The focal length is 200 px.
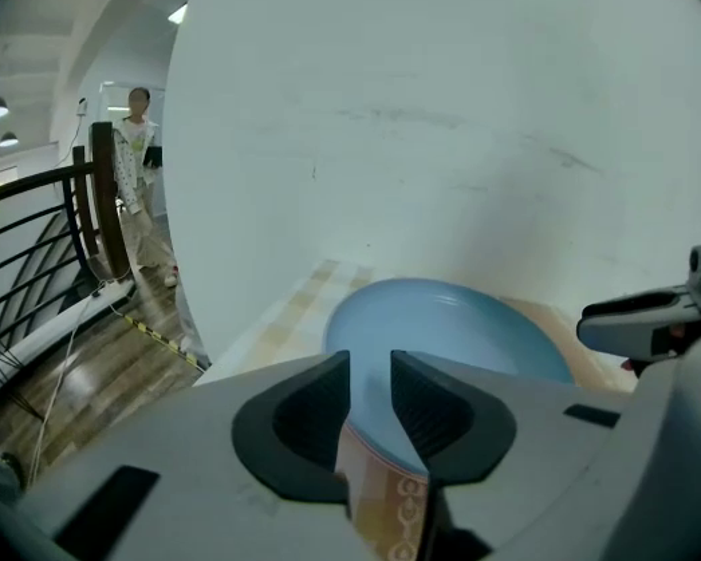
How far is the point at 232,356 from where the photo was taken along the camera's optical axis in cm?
19.7

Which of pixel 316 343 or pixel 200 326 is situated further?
pixel 200 326

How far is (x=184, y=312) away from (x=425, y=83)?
3.871 ft

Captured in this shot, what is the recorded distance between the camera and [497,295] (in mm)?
343

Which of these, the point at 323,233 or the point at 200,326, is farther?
the point at 200,326

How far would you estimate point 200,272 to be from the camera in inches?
22.08

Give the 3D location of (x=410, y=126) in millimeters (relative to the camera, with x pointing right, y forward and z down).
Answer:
(93, 256, -243)

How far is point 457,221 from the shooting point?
30.7 cm

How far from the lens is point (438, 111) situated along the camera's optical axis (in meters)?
0.232

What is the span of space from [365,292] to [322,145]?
268 mm

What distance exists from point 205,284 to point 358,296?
57.8cm

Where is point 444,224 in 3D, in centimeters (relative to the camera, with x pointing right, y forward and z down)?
(16.1, 31.6, -9.5)

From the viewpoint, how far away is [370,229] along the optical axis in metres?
0.357

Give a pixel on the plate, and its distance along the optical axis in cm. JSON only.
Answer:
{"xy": [451, 324], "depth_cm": 24.9}

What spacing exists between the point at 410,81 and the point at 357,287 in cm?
35.1

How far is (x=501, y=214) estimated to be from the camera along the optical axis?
278 millimetres

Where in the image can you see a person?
(137, 172)

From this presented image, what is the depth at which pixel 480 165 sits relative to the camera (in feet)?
0.829
